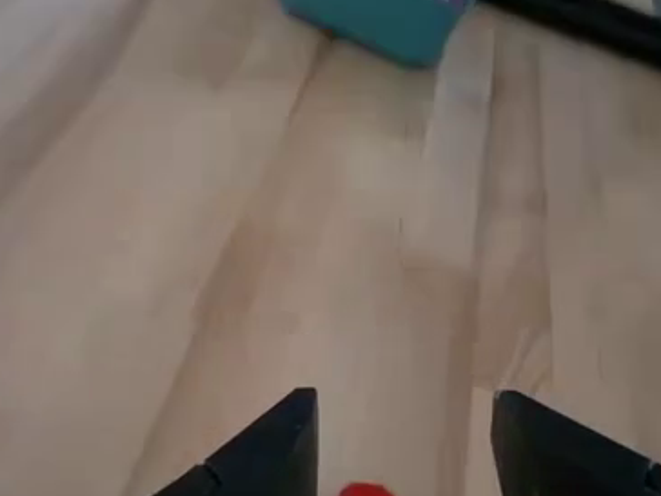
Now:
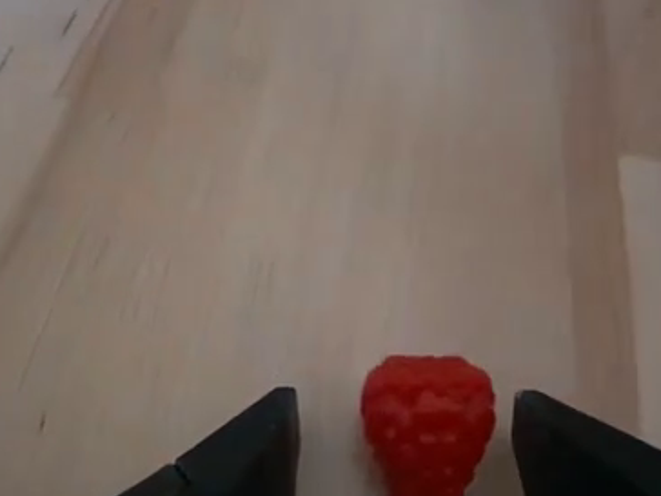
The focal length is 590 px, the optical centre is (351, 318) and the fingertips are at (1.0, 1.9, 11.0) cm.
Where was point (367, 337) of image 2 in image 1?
[342, 467]
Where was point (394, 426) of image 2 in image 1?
out of view
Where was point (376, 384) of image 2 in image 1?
[344, 495]
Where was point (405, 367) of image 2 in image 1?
[358, 489]
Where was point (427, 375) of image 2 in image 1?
[368, 493]
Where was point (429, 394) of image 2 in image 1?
out of view
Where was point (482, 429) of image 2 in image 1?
out of view
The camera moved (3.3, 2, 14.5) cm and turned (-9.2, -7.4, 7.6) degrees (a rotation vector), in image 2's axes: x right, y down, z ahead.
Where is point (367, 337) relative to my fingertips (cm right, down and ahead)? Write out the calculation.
In image 1: (342, 467)
Lens distortion: small
Corrected for the turn = (342, 467) rotated by (9.2, 7.4, -7.6) degrees = (431, 365)
Disparity in x = 431 - 367 = 64 px
Pixels from centre = 431 - 351 = 80 px
Depth = (focal length · move right - pixels from centre · move ahead) / disparity = (590 · 3.3 - 80 · 14.5) / 64 = (1947 - 1160) / 64 = 787 / 64 = 12.3 cm
Right of the camera = (x - centre x) · depth / focal length = (367 - 351) · 12.3 / 590 = 0.3 cm
Down from the camera = (y - centre y) · depth / focal length = (337 - 318) · 12.3 / 590 = 0.4 cm
Offset = (right, down, depth) - fingertips = (0.3, 0.4, 12.3) - (1.0, 1.9, 11.0) = (-0.7, -1.5, 1.3) cm
Between the fingers? no
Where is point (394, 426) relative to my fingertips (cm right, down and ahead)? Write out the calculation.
In image 1: out of view, so can't triangulate
Depth ≈ 10.0 cm
Right of the camera = (x - centre x) · depth / focal length = (394 - 351) · 10.0 / 590 = 0.7 cm
Down from the camera = (y - centre y) · depth / focal length = (426 - 318) · 10.0 / 590 = 1.8 cm
Offset = (right, down, depth) - fingertips = (0.7, 1.8, 10.0) - (1.0, 1.9, 11.0) = (-0.3, -0.1, -1.0) cm
Between the fingers? yes
